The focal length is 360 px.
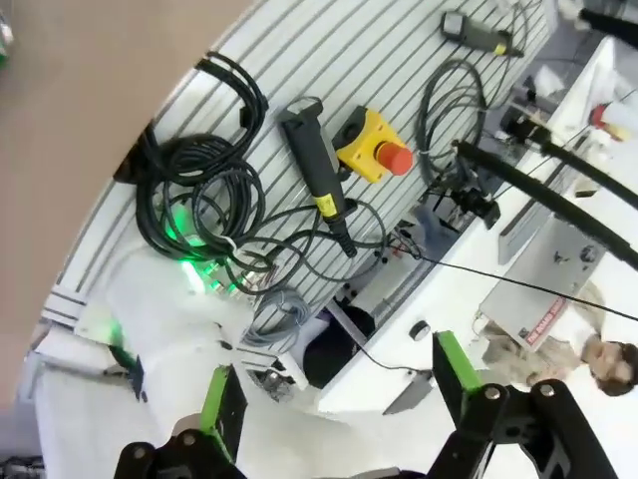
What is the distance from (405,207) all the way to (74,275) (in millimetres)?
565

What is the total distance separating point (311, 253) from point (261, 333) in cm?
19.2

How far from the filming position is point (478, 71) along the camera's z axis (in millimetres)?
565

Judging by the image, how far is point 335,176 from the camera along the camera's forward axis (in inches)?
18.71

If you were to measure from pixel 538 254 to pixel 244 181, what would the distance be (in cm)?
83.1

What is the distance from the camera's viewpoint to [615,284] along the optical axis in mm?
1167

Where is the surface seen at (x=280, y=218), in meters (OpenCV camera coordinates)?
(-0.064, -0.057, 0.505)

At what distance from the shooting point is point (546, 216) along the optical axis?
84.5 centimetres

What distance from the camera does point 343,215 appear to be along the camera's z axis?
1.696 feet

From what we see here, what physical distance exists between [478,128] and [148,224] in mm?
628

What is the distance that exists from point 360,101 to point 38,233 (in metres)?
0.43

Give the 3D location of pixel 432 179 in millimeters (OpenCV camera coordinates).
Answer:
(206, -154, 666)

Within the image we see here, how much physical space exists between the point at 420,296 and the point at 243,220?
0.45m

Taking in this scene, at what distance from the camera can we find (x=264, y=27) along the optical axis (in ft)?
1.13

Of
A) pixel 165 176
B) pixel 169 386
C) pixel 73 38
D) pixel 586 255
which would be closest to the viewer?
pixel 73 38

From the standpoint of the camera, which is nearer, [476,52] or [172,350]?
[172,350]

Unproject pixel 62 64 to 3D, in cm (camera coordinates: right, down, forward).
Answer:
(-17.3, -12.7, 16.5)

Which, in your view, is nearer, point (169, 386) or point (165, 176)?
point (169, 386)

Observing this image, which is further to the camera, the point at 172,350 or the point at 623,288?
the point at 623,288

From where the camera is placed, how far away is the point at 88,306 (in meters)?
0.41

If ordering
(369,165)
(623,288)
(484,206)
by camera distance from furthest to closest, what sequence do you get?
(623,288)
(484,206)
(369,165)

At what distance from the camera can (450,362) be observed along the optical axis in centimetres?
11.4

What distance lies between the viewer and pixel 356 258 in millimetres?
658
